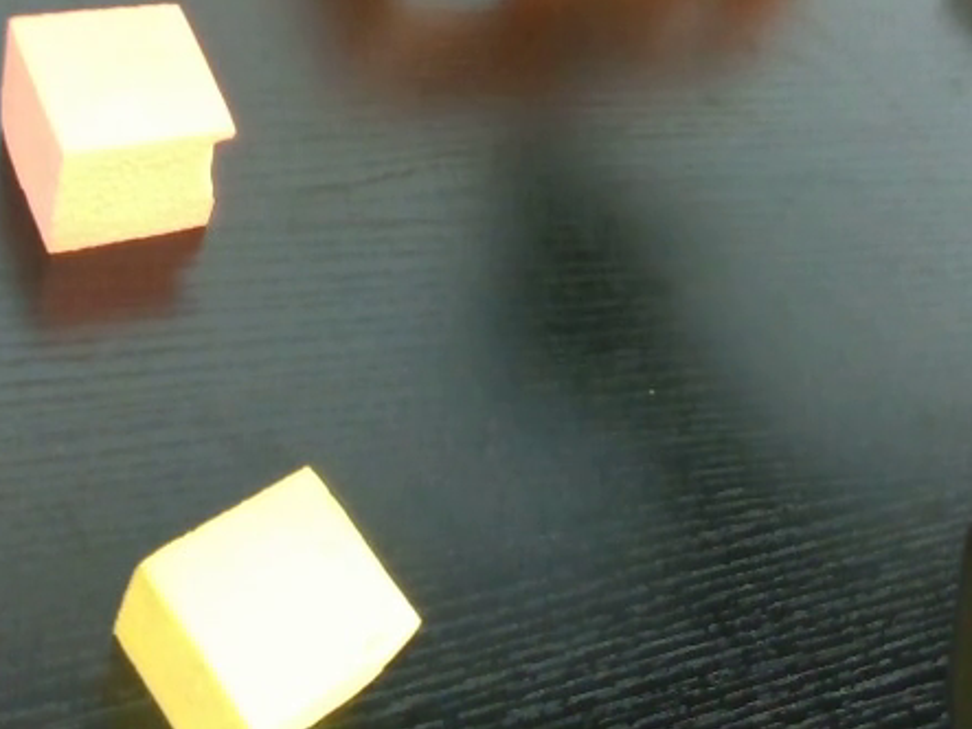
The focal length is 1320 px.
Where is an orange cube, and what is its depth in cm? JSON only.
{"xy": [112, 115], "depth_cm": 27.9}
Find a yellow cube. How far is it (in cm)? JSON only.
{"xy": [264, 615], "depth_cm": 23.0}
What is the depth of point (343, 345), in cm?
31.2
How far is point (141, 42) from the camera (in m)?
0.29
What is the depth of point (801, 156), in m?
0.41
